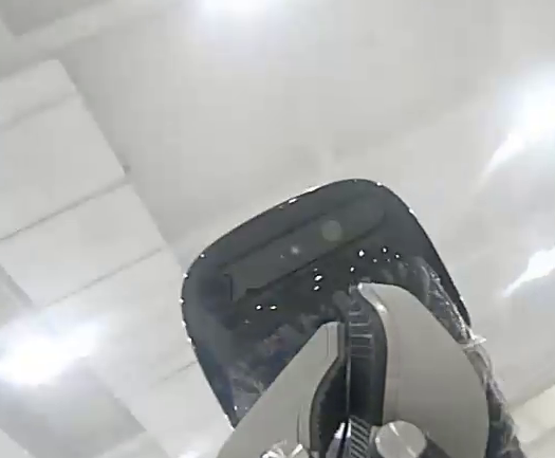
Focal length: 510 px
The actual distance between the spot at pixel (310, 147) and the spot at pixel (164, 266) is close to 1.20 m.
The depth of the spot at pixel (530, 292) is 4.34 m.
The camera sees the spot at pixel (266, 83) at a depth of 3.17 m.
